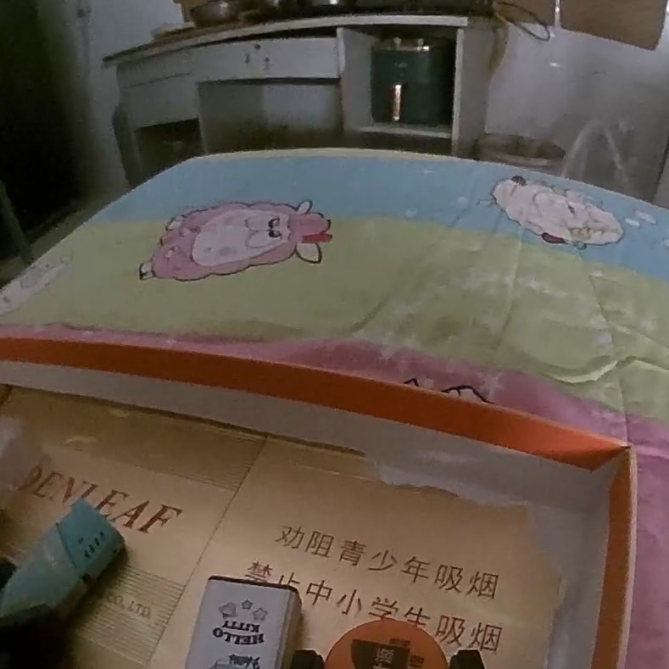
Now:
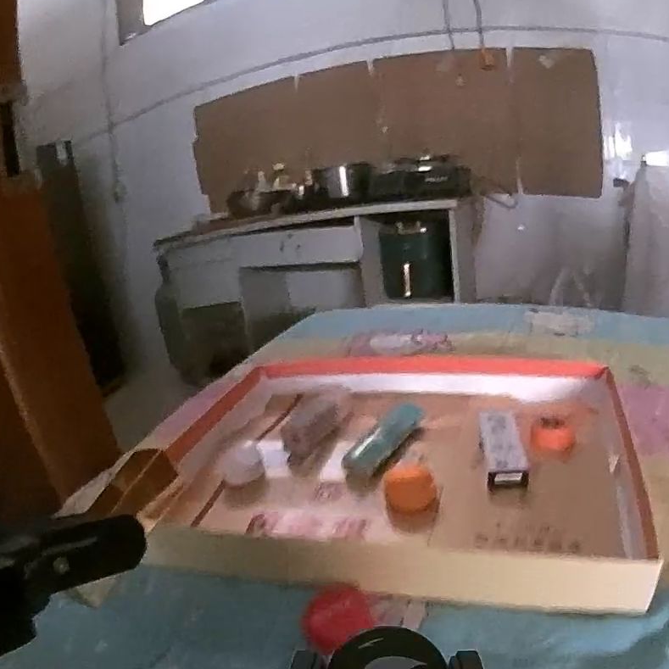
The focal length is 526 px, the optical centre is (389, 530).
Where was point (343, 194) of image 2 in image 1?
[330, 2]
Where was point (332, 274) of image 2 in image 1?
[308, 89]
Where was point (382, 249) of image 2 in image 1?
[373, 66]
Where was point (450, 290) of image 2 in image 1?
[449, 120]
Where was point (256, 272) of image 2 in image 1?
[217, 86]
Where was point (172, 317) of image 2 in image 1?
[126, 137]
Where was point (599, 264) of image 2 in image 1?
[640, 123]
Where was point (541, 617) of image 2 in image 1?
out of view
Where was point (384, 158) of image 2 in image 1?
out of view
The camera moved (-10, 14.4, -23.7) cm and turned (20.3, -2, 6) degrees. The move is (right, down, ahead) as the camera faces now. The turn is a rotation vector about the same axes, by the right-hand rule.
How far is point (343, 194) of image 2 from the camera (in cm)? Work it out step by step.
In image 1: (330, 2)
Lens distortion: too large to triangulate
Depth by eye ≈ 156.8 cm
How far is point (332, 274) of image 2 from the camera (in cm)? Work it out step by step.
In image 1: (308, 89)
Lens distortion: too large to triangulate
Depth by eye ≈ 192.4 cm
